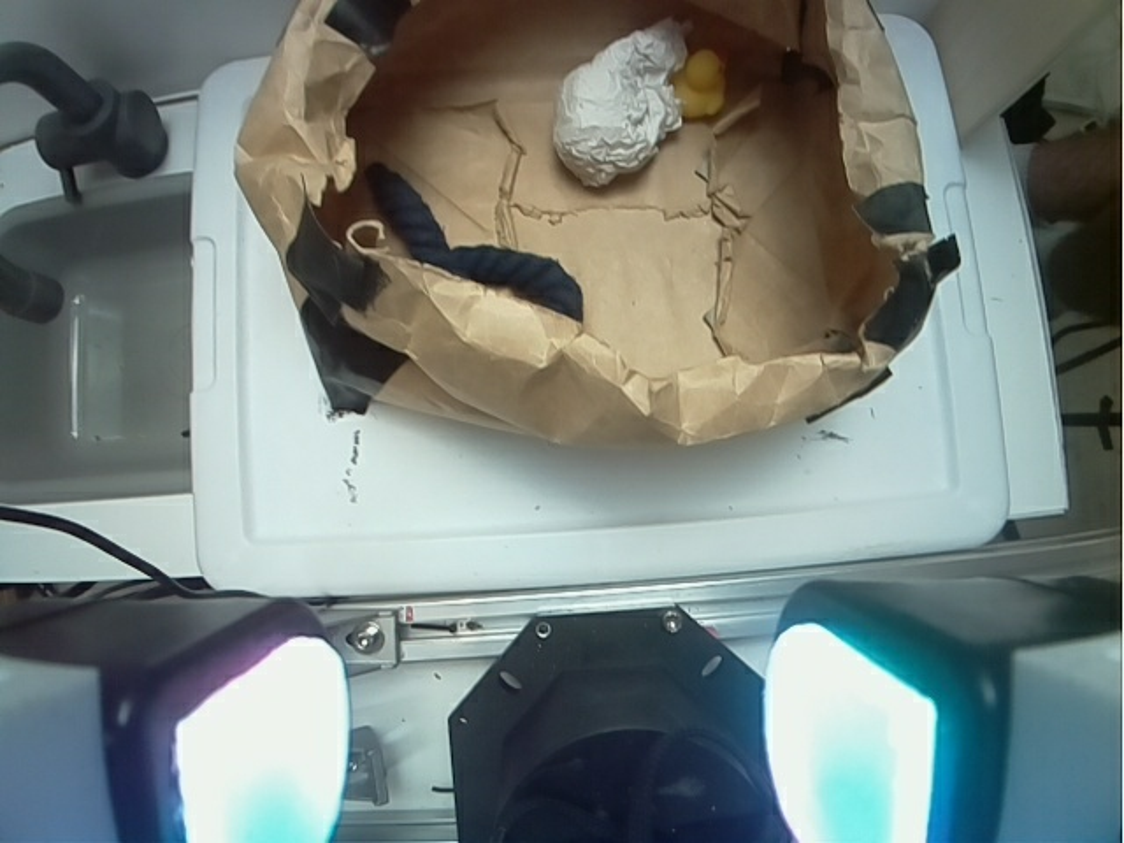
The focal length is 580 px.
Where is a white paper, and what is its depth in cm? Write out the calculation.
Location: (619, 109)
Edge pixels: (595, 55), (658, 145)
Span in pixels = sqrt((658 - 595)^2 + (145 - 55)^2) = 110 px
True span: about 5.0 cm
Depth = focal length * true span / span in pixels = 580 * 5.0 / 110 = 26.4 cm
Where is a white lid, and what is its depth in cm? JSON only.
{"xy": [580, 510], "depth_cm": 28.1}
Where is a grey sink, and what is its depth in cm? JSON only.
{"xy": [97, 350], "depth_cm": 32.8}
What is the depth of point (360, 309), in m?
0.183
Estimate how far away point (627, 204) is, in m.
0.292
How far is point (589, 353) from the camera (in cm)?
17.3
